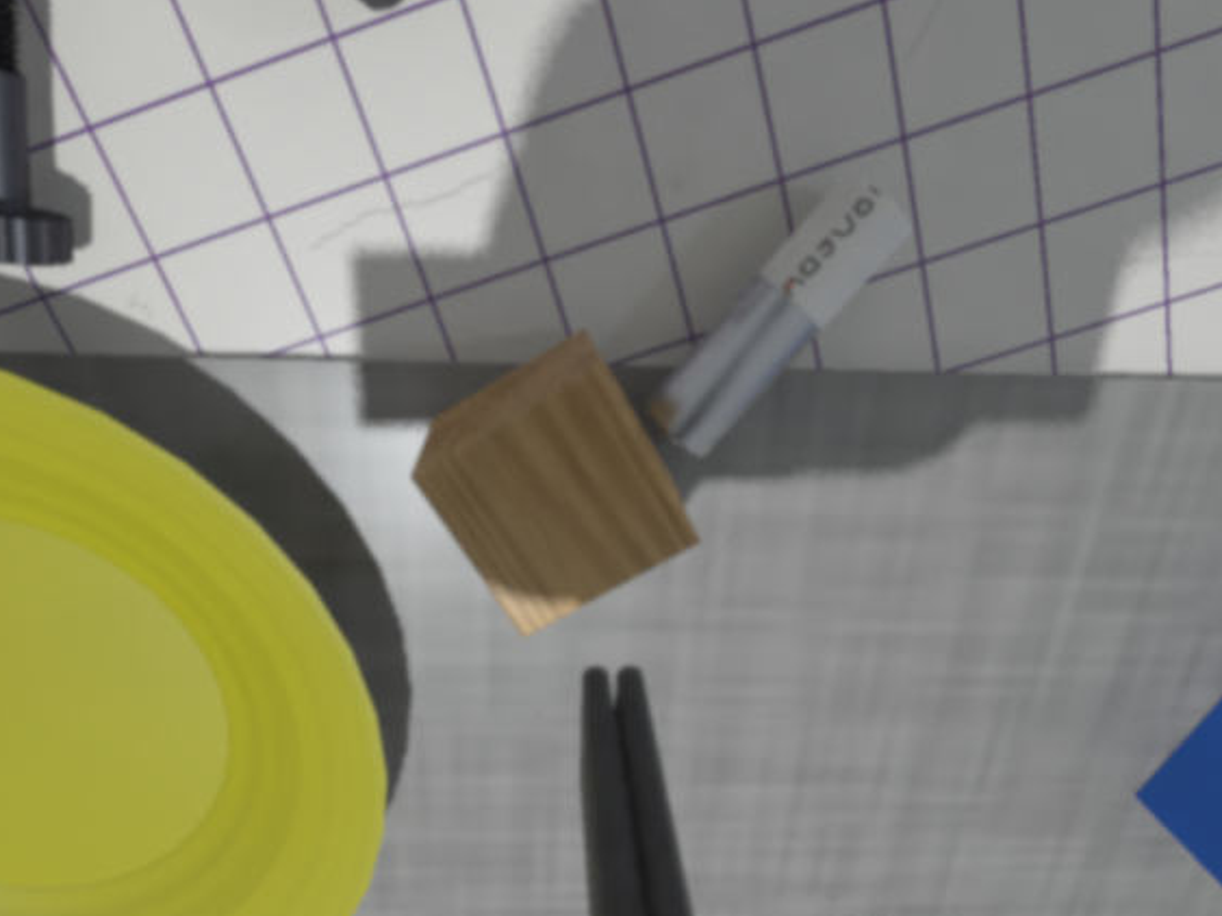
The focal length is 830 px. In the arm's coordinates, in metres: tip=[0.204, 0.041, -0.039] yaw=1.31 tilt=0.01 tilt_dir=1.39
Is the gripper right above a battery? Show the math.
Battery: at (778, 313)
Going straight down, the gripper lands at: (586, 563)
Gap right in the picture ≈ 0.030 m
Gap up in the picture ≈ 0.051 m
Picture right, in the arm's axes = (cos(yaw), sin(yaw)) = (cos(1.31), sin(1.31)) = (0.258, 0.966)
Picture up, in the arm's axes = (-sin(yaw), cos(yaw)) = (-0.966, 0.258)
Move = gap right × picture right + gap up × picture up = 0.030 × (0.258, 0.966) + 0.051 × (-0.966, 0.258) = (-0.042, 0.042) m
New position = tip + move = (0.204, 0.041) + (-0.042, 0.042) = (0.162, 0.083) m
Distance to move = √((-0.042)² + 0.042²) = 0.059 m
Lined up (within 0.02 m)? 0.059 ≥ 0.02, so no
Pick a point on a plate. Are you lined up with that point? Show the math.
Plate: at (92, 728)
Going straight down, the gripper lands at: (586, 563)
Gap right in the picture ≈ -0.101 m
Gap up in the picture ≈ -0.035 m
Picture right, in the arm's axes = (cos(yaw), sin(yaw)) = (cos(1.31), sin(1.31)) = (0.258, 0.966)
Picture up, in the arm's axes = (-sin(yaw), cos(yaw)) = (-0.966, 0.258)
Move = gap right × picture right + gap up × picture up = -0.101 × (0.258, 0.966) + (-0.035) × (-0.966, 0.258) = (0.008, -0.107) m
New position = tip + move = (0.204, 0.041) + (0.008, -0.107) = (0.212, -0.066) m
Distance to move = √(0.008² + (-0.107)²) = 0.107 m
Lined up (within 0.02 m)? 0.107 ≥ 0.02, so no
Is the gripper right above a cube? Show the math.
Cube: at (552, 487)
Going straight down, the gripper lands at: (586, 563)
Gap right in the picture ≈ -0.007 m
Gap up in the picture ≈ 0.028 m
Picture right, in the arm's axes = (cos(yaw), sin(yaw)) = (cos(1.31), sin(1.31)) = (0.258, 0.966)
Picture up, in the arm's axes = (-sin(yaw), cos(yaw)) = (-0.966, 0.258)
Move = gap right × picture right + gap up × picture up = -0.007 × (0.258, 0.966) + 0.028 × (-0.966, 0.258) = (-0.029, 0.000) m
New position = tip + move = (0.204, 0.041) + (-0.029, 0.000) = (0.175, 0.041) m
Distance to move = √((-0.029)² + 0.000²) = 0.029 m
Lined up (within 0.02 m)? 0.029 ≥ 0.02, so no
